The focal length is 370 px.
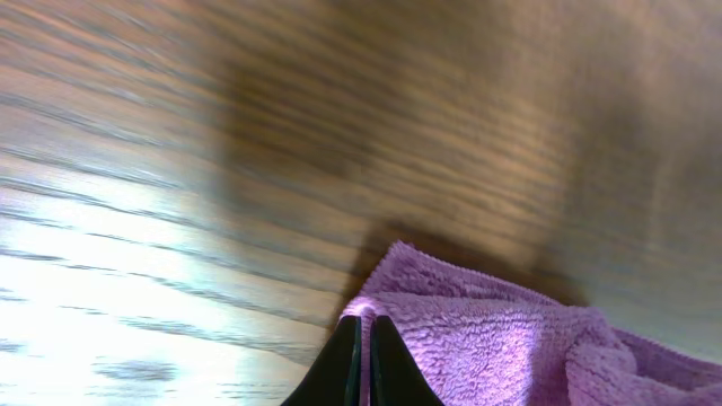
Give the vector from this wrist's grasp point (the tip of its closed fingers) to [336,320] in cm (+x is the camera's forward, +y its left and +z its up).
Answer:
(5.2, 1.0, -1.3)

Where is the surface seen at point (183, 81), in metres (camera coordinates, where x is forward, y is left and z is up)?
(0.107, 0.053, 0.036)

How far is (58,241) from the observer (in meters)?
0.107

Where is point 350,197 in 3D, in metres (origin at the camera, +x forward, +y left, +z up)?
(0.134, 0.005, 0.002)

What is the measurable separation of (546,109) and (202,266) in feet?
0.483

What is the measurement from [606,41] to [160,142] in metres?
0.177

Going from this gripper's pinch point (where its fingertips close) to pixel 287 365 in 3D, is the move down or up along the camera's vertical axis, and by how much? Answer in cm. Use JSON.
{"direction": "down", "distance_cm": 3.1}

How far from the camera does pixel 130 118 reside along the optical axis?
0.105m

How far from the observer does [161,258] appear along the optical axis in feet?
0.388

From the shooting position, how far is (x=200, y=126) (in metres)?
0.112

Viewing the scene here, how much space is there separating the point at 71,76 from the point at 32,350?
85 mm

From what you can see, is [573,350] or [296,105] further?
[573,350]

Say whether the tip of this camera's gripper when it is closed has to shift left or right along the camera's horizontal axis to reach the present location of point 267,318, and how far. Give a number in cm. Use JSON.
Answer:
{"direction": "left", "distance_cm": 3.5}

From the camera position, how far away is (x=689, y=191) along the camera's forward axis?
199mm

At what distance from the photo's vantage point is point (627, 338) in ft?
0.634

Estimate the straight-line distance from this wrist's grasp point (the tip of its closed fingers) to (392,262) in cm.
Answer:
5.2

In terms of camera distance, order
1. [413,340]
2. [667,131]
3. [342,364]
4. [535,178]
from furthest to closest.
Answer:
[667,131]
[535,178]
[413,340]
[342,364]

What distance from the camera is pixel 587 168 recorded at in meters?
0.169

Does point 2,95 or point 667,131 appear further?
point 667,131

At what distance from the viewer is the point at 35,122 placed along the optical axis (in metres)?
0.098

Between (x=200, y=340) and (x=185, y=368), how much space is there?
0.040 feet

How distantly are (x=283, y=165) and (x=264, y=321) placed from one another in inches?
2.34

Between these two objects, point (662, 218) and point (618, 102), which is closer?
point (618, 102)

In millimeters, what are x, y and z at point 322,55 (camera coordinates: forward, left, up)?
(118, 14, 48)

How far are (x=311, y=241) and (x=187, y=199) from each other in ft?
0.144

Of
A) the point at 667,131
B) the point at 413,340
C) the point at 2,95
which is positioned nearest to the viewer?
the point at 2,95

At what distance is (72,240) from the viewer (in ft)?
0.355
